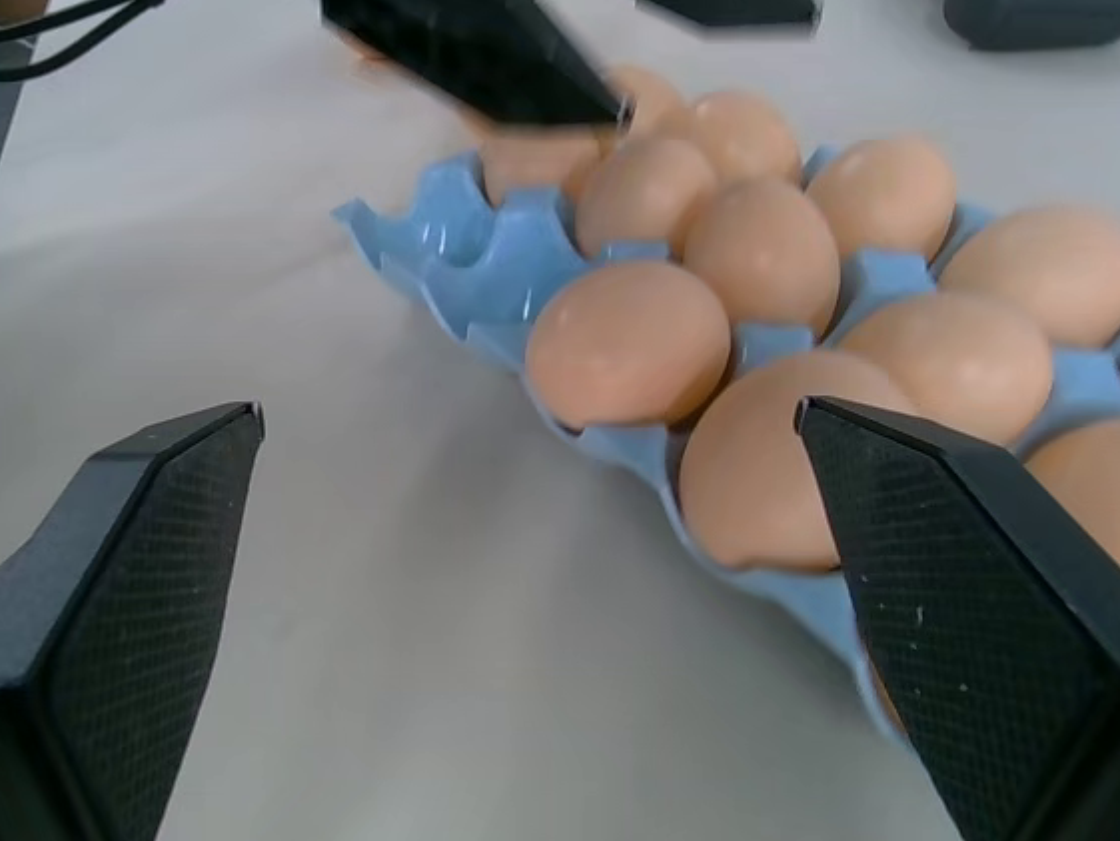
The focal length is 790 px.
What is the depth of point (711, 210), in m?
0.211
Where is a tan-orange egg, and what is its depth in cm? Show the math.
Location: (759, 242)
Edge pixels: (686, 243), (837, 261)
Apparent size = √((837 - 686)² + (261 - 243)²) = 152 px
Actual size ≈ 3.9 cm
Distance from the camera = focal length × actual size / apparent size = 790 × 3.9 / 152 = 20.3 cm
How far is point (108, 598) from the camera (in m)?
0.062
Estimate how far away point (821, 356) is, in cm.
17.1
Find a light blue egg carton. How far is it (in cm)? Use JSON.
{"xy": [480, 264], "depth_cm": 21.5}
